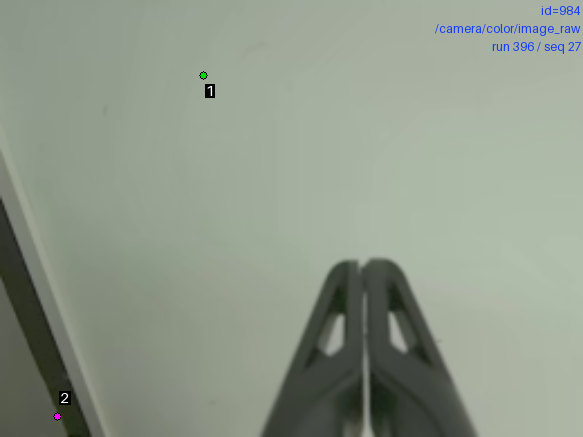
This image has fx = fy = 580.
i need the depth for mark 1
25.4 in.
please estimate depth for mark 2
38.7 in.
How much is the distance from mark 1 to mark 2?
25.8 in.
